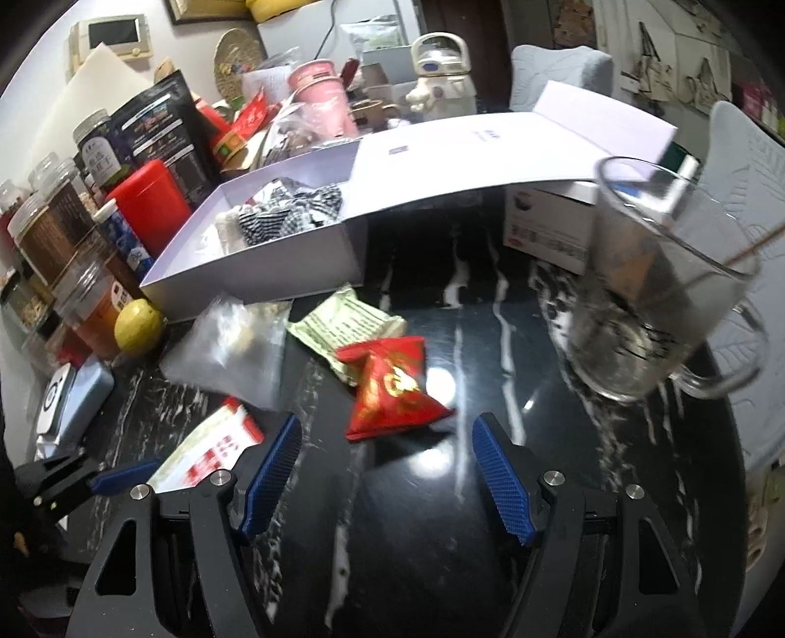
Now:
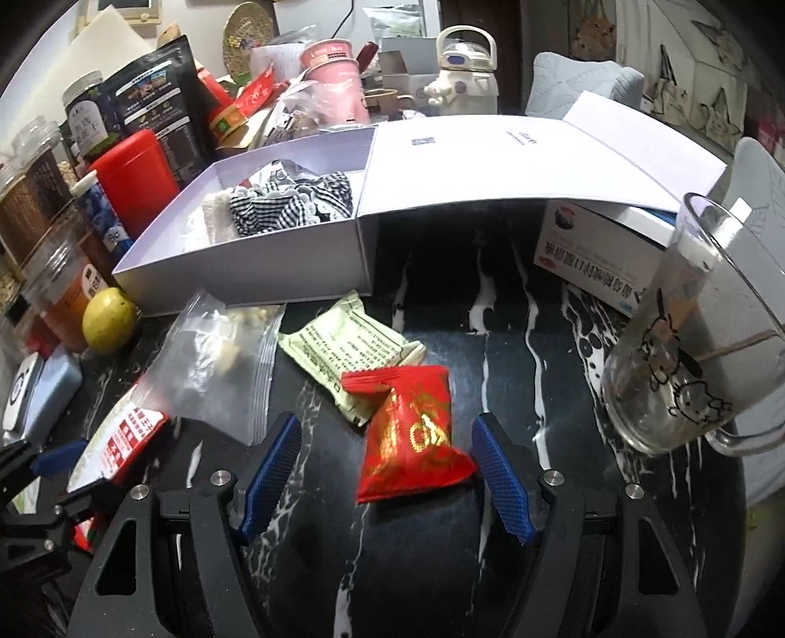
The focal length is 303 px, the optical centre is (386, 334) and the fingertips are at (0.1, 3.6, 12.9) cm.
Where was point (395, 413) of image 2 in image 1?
[375, 370]
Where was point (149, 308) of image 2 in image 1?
[174, 315]
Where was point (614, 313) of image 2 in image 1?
[577, 279]
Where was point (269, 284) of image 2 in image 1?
[277, 284]
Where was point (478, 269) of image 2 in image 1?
[453, 255]
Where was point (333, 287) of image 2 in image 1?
[330, 281]
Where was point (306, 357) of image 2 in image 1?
[310, 338]
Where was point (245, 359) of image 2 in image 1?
[260, 343]
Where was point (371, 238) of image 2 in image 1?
[360, 238]
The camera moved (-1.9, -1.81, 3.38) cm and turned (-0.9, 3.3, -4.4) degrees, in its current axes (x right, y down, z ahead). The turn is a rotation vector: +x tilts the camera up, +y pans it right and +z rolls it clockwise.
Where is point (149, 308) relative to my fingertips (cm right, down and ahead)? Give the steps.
Same point in image 1: (174, 315)
Lens distortion: too large to triangulate
Depth ≈ 20.7 cm
Right of the camera ≈ -21.1 cm
Down from the camera ≈ -2.3 cm
From the fingertips = (right, down, depth) - fingertips = (-21.1, -2.3, 20.7) - (0.1, 3.6, 12.9) = (-21.2, -5.9, 7.8) cm
Between the fingers? no
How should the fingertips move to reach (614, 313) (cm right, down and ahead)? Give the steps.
Same point in image 1: (577, 279)
Lens distortion: too large to triangulate
Depth ≈ 16.8 cm
Right of the camera ≈ 15.9 cm
Down from the camera ≈ -1.5 cm
From the fingertips = (right, down, depth) - fingertips = (15.9, -1.5, 16.8) - (0.1, 3.6, 12.9) = (15.8, -5.1, 3.9) cm
Between the fingers? no
